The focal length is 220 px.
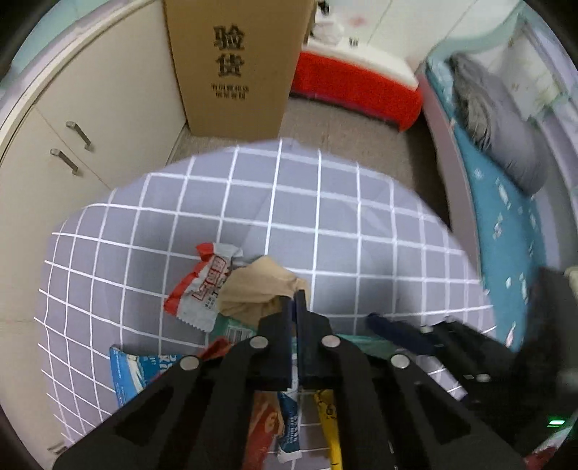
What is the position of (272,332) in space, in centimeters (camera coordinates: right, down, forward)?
(-0.8, 3.8, 8.8)

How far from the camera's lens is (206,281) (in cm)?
15.1

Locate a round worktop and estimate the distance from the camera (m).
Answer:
(361, 224), 0.188 m

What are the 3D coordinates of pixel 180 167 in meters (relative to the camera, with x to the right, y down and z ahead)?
(-0.098, -0.065, 0.171)

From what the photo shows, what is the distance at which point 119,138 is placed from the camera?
0.44m

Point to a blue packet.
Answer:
[134,369]

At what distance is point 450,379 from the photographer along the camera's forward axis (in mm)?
168

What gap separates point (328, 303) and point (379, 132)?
1.35 meters

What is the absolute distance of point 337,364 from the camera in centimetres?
6.8

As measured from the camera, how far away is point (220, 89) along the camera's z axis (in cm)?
67.6

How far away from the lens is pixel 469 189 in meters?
0.68

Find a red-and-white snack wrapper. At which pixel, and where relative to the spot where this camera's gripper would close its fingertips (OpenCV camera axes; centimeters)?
[202,286], offset (-6.3, -0.3, 1.9)

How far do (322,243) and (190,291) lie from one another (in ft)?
0.35

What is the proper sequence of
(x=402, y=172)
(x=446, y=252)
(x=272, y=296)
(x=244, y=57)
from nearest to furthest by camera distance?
(x=272, y=296)
(x=446, y=252)
(x=244, y=57)
(x=402, y=172)

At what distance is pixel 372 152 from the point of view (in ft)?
3.67

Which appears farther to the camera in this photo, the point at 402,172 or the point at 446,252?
the point at 402,172

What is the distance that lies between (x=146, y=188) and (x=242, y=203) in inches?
3.57

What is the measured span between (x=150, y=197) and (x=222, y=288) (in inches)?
4.04

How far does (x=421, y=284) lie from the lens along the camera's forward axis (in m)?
0.19

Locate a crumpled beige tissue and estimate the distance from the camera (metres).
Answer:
(260, 286), 0.137 metres

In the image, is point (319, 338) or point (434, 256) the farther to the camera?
point (434, 256)
